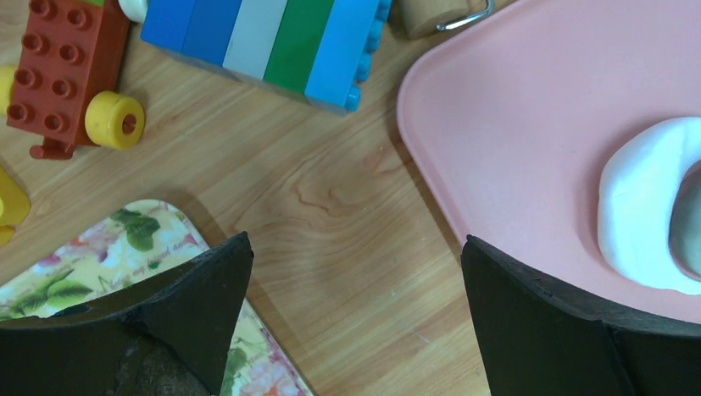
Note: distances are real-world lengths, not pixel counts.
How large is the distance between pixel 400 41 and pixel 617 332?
17.0cm

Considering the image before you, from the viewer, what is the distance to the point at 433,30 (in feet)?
0.602

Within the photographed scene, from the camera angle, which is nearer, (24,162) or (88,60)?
(88,60)

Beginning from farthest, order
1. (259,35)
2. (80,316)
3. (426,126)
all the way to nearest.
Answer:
(426,126), (259,35), (80,316)

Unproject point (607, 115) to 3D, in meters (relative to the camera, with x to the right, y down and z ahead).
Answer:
(0.138, -0.044, 0.191)

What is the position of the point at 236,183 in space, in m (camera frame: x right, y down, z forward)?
(-0.062, -0.008, 0.200)

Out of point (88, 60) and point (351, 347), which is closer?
point (88, 60)

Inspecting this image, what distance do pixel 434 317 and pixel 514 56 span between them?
0.148 meters

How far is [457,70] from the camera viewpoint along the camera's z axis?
19.1 centimetres

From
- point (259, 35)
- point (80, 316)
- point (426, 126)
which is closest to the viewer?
point (80, 316)

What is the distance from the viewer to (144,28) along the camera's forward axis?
0.164 metres

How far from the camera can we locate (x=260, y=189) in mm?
200

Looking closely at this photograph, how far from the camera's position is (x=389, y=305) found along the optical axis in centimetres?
20.4

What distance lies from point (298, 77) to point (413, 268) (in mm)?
116

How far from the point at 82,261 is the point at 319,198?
0.436 ft

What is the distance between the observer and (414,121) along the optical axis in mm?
193

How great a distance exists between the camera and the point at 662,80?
0.190 metres

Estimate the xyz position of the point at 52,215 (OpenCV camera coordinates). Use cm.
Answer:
(-16.4, 1.0, 20.3)

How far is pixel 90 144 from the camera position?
183 mm

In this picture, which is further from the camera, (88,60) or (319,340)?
(319,340)

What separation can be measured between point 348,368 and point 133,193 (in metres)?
0.154

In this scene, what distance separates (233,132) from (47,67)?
3.33 inches

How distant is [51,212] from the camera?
0.666ft
